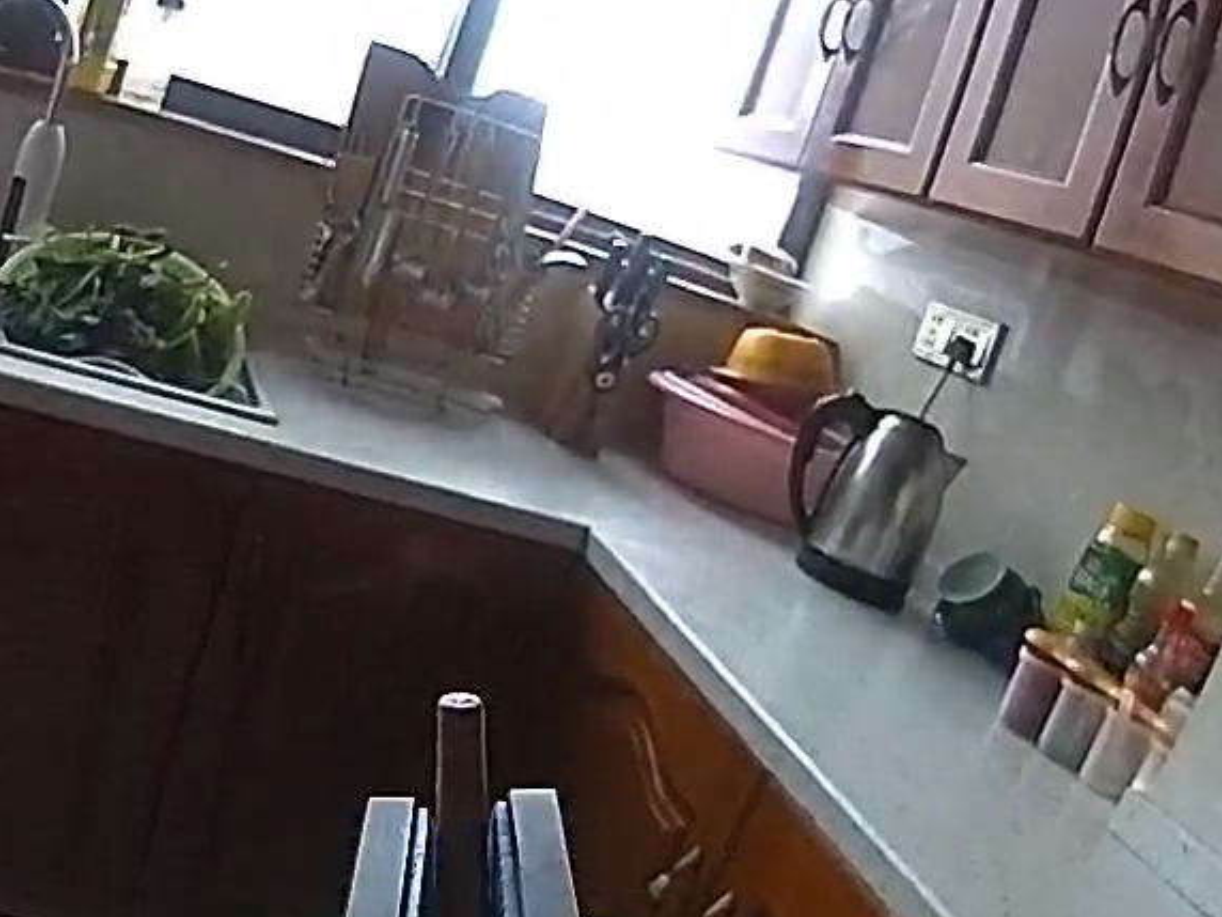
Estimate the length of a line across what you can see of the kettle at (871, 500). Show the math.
Physical span ≈ 19.0 cm
Opposite edges: (791, 465), (932, 527)
Span in pixels = √((932 - 791)² + (527 - 465)²) = 154 px
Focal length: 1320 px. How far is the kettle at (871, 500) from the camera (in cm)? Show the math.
Depth = focal length × physical span / span in pixels = 1320 × 19.0 / 154 = 162.9 cm
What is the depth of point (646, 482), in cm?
174.1
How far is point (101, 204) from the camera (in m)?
1.69
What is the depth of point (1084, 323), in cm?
151.0
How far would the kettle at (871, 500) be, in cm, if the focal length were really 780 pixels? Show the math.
Depth = focal length × physical span / span in pixels = 780 × 19.0 / 154 = 96.2 cm
